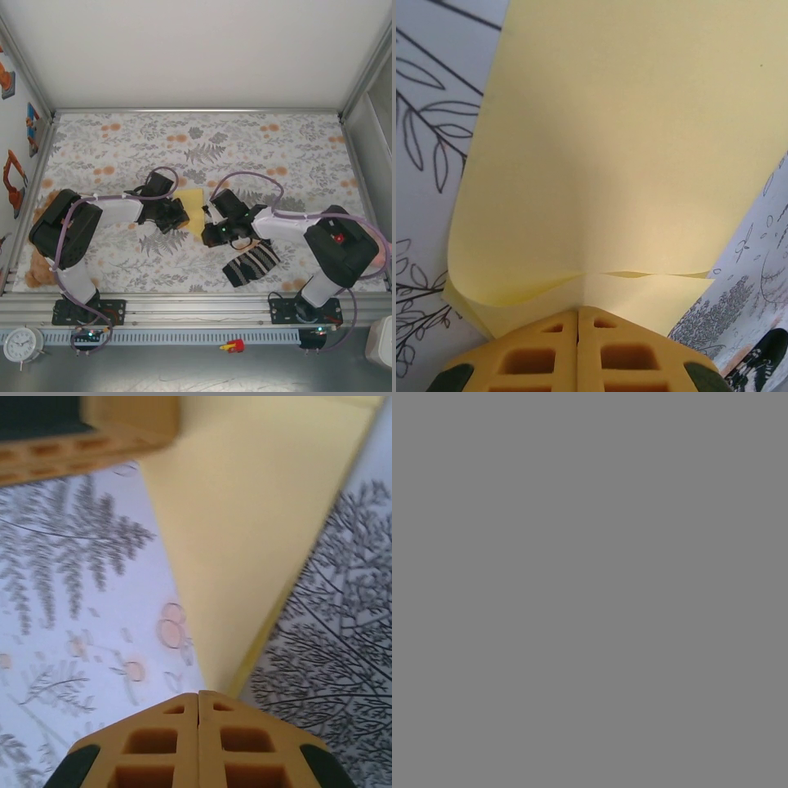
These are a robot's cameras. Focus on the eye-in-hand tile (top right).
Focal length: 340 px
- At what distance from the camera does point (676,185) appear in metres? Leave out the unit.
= 0.096
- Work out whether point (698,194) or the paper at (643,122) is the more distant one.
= point (698,194)
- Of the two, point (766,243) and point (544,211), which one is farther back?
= point (766,243)
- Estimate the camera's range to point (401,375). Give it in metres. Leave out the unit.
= 0.064
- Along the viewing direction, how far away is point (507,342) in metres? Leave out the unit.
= 0.071
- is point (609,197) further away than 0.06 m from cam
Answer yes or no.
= yes
